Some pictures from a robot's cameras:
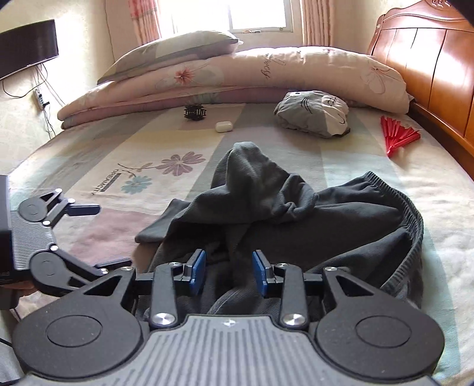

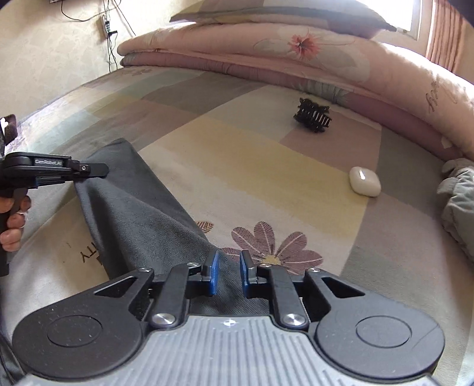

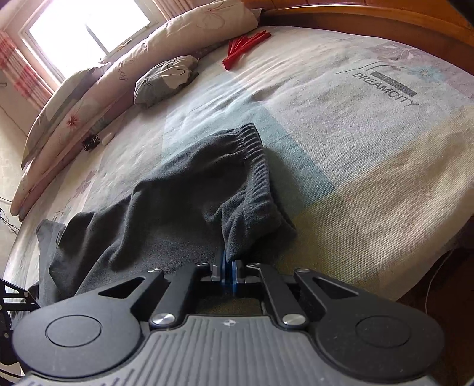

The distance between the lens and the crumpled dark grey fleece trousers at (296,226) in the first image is 25.0cm.
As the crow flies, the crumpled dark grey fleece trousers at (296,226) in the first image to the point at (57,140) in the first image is 133.0cm.
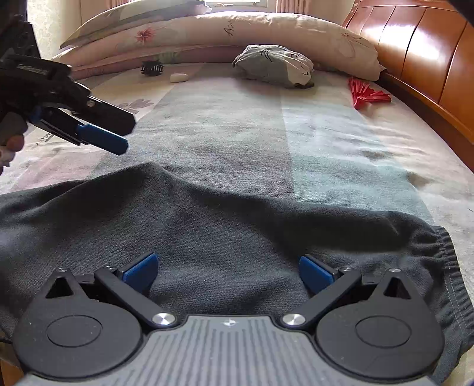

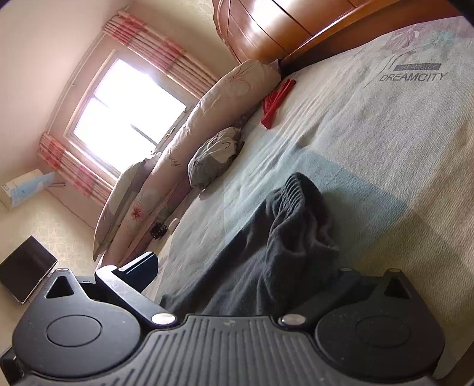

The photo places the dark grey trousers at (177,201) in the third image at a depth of 18.3cm.
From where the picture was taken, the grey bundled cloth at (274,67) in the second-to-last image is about 43.5cm away.
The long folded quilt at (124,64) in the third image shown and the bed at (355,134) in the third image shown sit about 91.2cm from each other.
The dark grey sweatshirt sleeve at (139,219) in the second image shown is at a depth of 19.4cm.
